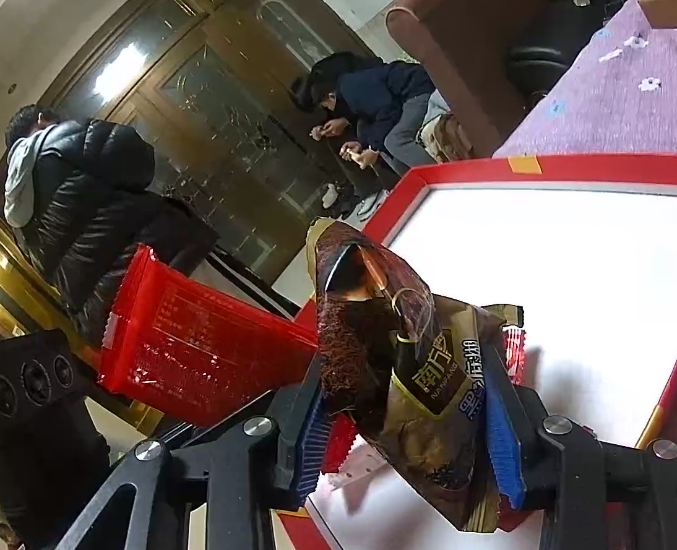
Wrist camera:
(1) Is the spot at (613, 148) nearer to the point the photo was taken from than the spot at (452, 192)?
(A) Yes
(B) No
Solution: (A) Yes
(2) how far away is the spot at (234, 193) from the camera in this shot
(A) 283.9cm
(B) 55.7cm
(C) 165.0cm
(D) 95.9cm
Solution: (A) 283.9cm
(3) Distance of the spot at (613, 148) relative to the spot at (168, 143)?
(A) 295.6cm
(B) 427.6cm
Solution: (A) 295.6cm
